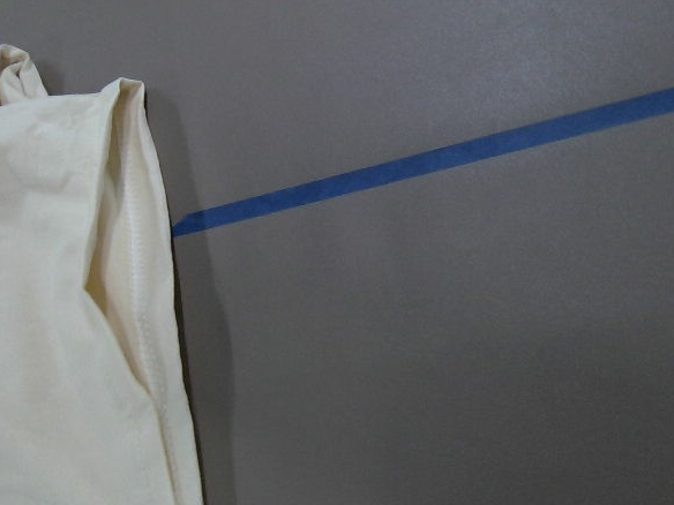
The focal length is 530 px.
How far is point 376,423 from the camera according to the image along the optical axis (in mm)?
215

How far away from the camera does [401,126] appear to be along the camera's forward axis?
0.242 metres

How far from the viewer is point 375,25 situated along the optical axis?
258 mm

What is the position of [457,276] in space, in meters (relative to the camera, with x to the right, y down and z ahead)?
(0.050, 0.010, 0.219)

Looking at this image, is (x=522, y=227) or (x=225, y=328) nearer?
(x=522, y=227)

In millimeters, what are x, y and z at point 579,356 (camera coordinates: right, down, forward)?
(91, 39, 200)

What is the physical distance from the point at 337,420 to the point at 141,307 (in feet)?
0.328

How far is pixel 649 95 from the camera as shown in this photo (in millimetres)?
215

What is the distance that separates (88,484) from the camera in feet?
0.782

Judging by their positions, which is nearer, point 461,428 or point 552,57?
point 461,428

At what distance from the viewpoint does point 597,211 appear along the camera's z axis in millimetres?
210

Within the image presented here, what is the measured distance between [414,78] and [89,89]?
0.604 ft

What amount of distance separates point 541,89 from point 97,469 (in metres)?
0.257

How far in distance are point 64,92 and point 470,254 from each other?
0.807 feet

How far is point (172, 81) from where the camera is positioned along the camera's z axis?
0.935 feet

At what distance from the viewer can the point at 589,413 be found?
19.5 centimetres

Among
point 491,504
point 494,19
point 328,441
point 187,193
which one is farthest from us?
point 187,193

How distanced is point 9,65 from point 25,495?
0.793 feet

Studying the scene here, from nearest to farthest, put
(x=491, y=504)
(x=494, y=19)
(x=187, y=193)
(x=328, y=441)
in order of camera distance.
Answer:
(x=491, y=504)
(x=328, y=441)
(x=494, y=19)
(x=187, y=193)

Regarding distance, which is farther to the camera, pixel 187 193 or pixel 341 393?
pixel 187 193

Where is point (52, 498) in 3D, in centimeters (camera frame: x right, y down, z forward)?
(-12.7, 11.0, 24.1)

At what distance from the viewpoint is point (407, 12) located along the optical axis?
25.5 centimetres

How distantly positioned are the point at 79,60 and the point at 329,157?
0.171 metres
